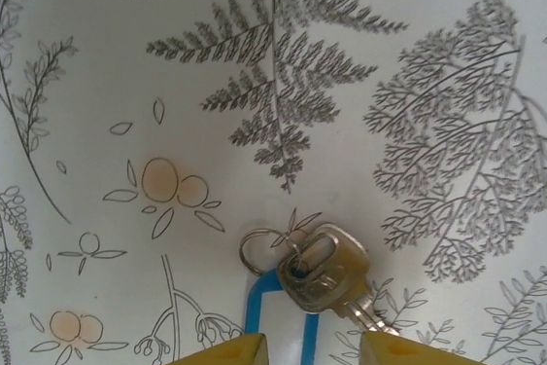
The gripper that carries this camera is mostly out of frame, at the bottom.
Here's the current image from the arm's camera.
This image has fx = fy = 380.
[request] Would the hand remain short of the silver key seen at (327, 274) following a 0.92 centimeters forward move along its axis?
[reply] yep
